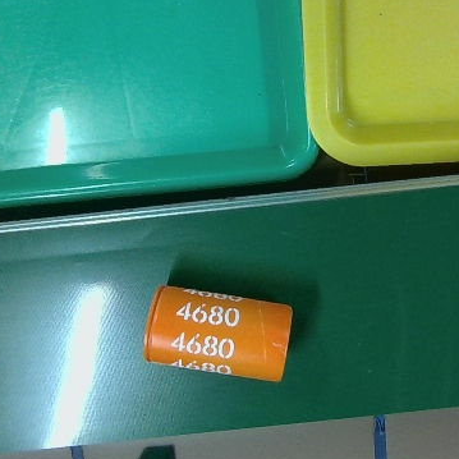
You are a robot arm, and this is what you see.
The sideways correction needed to align the end effector with the orange cylinder is 7 cm to the left.
Looking down the gripper's axis, the fingertips are behind the orange cylinder by 18 cm.
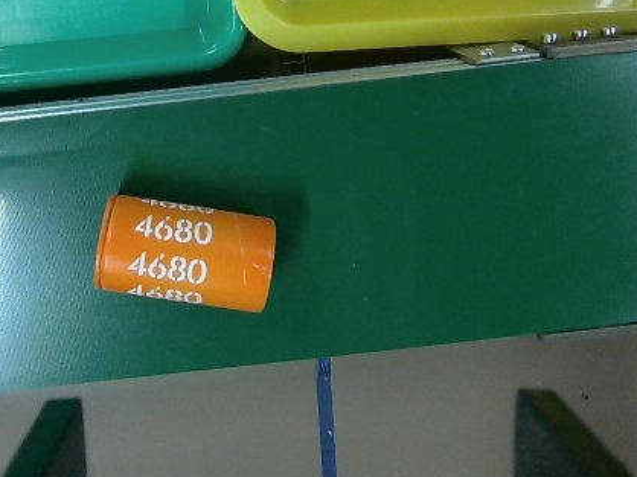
The sideways correction needed to align the end effector with the orange cylinder is 4 cm to the left.
Looking down the gripper's axis, the fingertips are behind the orange cylinder by 17 cm.
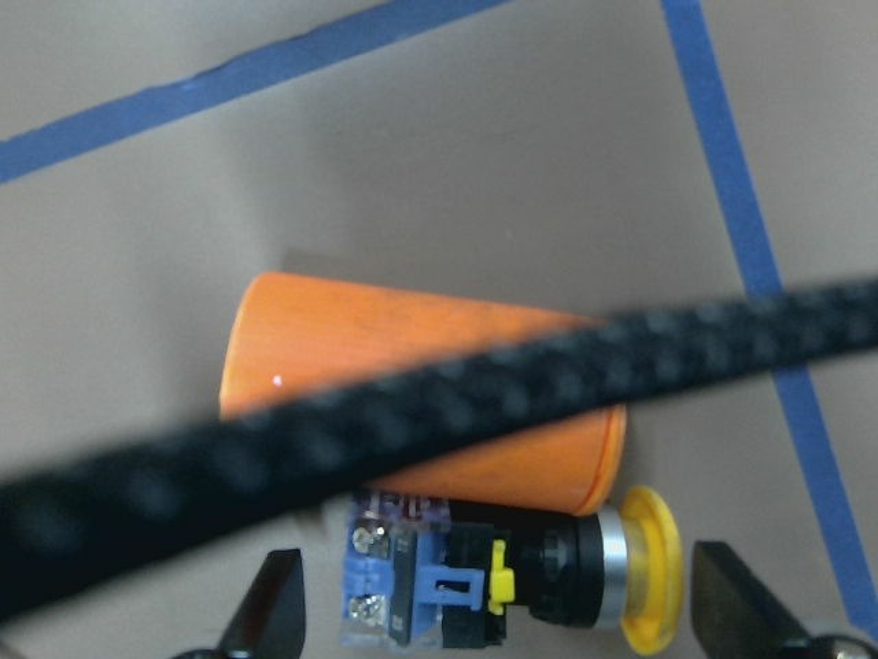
The sideways correction needed to align the end effector with the orange cylinder is 4 cm to the left.
